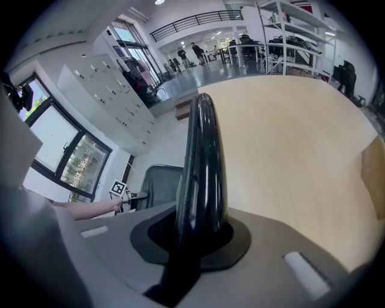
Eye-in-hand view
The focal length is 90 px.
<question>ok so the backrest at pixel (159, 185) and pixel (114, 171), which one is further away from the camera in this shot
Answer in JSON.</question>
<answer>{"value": "pixel (114, 171)"}</answer>
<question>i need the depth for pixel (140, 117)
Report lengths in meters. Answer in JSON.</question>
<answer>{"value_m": 1.481}</answer>
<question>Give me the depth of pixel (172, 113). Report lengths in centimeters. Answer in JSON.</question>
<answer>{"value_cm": 208.0}</answer>
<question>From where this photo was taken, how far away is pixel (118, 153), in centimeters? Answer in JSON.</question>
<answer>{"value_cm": 137.7}</answer>
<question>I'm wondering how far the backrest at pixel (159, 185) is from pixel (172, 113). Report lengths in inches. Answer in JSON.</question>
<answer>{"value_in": 81.7}</answer>
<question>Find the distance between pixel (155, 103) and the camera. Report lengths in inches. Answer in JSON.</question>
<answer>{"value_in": 86.2}</answer>
